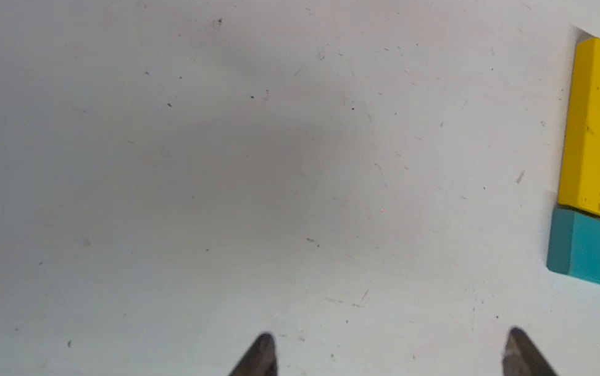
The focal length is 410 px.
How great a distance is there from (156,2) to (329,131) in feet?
0.271

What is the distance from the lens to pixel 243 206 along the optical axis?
0.174 m

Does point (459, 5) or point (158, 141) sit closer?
point (158, 141)

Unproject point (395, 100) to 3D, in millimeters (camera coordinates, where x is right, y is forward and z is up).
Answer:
(44, 186, 38)

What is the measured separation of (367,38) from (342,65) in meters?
0.018

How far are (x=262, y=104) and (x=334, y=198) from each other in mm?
48

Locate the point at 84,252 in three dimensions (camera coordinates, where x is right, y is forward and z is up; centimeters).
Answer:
(-7.0, 16.5, -1.8)

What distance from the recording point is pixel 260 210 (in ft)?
0.574

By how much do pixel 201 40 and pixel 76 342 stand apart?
106 millimetres

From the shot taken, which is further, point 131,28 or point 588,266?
point 588,266

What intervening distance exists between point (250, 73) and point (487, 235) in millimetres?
131

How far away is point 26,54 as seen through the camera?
16.1 cm

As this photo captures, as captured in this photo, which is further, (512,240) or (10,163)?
(512,240)

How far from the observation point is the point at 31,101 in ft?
0.530

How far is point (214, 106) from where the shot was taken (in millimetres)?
172

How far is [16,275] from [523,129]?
215mm

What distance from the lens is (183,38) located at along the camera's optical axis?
6.68 inches

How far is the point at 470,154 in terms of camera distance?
0.633ft

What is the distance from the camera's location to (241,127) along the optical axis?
0.570 feet

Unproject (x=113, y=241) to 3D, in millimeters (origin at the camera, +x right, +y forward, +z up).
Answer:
(-62, 166, -15)

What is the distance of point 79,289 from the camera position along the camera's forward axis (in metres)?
0.165
